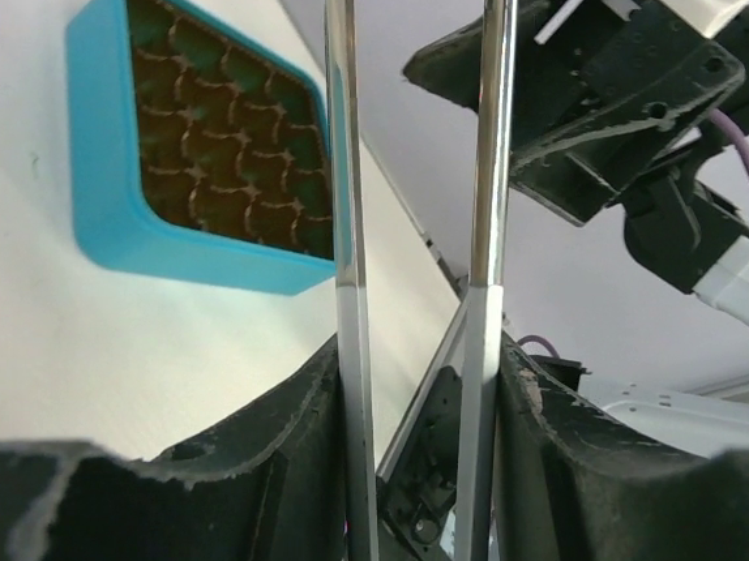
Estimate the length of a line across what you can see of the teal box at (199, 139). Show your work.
Real size ≈ 19.5 cm
Endpoints: (195, 7), (204, 282)
Size in pixels = √((204 - 195)² + (282 - 7)²) = 275 px
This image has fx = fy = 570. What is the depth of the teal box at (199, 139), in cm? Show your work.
Depth = focal length × real size / size in pixels = 570 × 19.5 / 275 = 40.4 cm
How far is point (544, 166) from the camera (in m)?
0.246
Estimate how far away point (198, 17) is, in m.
0.397
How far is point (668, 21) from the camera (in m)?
0.269
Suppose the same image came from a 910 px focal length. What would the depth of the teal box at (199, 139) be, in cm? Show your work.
Depth = focal length × real size / size in pixels = 910 × 19.5 / 275 = 64.5 cm
